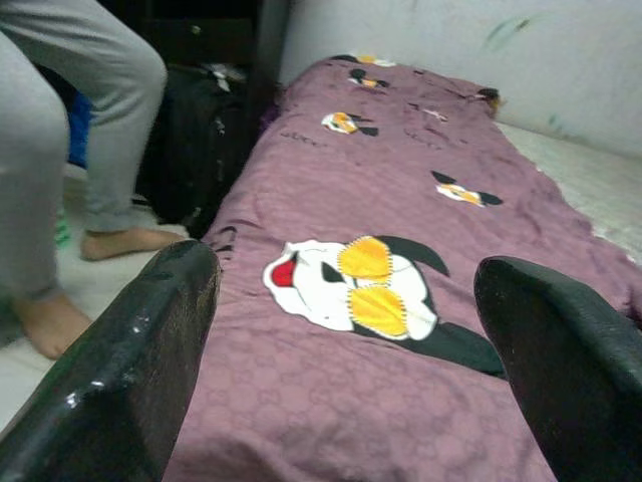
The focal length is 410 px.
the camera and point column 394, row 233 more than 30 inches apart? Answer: No
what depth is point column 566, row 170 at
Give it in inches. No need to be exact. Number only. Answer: 44
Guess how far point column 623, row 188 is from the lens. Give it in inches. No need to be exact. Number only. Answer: 43
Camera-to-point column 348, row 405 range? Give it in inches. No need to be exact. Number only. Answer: 11
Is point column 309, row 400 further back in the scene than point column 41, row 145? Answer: No
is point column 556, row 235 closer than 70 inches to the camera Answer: Yes
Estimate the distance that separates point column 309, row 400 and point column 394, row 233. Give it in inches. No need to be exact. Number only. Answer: 13
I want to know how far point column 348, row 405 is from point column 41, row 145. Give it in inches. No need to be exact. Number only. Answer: 21
